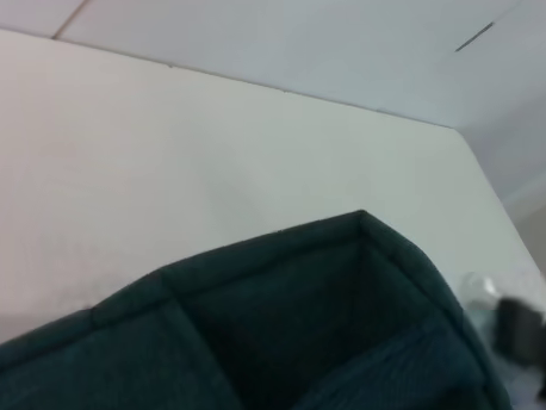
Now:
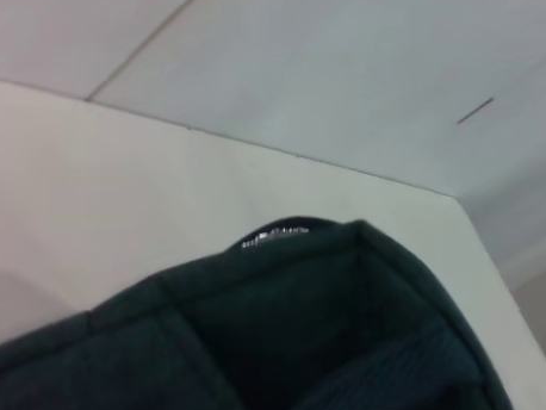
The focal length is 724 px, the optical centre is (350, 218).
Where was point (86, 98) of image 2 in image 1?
[52, 36]
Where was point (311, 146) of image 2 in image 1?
[300, 80]
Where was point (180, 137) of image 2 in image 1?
[157, 75]
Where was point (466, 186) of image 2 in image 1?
[467, 117]
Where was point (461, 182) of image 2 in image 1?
[462, 114]
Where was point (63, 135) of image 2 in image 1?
[28, 77]
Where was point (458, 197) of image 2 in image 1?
[459, 128]
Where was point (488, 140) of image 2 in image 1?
[487, 68]
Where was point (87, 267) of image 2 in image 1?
[57, 216]
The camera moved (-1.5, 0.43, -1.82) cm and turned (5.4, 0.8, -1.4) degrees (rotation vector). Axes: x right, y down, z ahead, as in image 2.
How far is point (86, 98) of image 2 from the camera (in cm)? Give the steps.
In image 1: (52, 36)
Lens distortion: small
Corrected for the turn = (52, 36) rotated by (-5.4, -0.8, 1.4) degrees = (50, 99)
Parallax in x = 50 - 86 = -36 px
Pixels from centre = 50 - 350 = -300 px
Depth = (focal length * move right - pixels from centre * move ahead) / parallax = (724 * (-1.5) - (-300) * (-1.82)) / (-36) = (-1086 - 546) / (-36) = -1632 / (-36) = 45.3 cm
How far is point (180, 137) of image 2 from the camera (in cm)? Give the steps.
In image 1: (157, 75)
Lens distortion: small
Corrected for the turn = (157, 75) rotated by (-5.4, -0.8, 1.4) degrees = (152, 140)
Parallax in x = 152 - 180 = -28 px
Pixels from centre = 152 - 350 = -198 px
Depth = (focal length * move right - pixels from centre * move ahead) / parallax = (724 * (-1.5) - (-198) * (-1.82)) / (-28) = (-1086 - 360.36) / (-28) = -1446.36 / (-28) = 51.7 cm
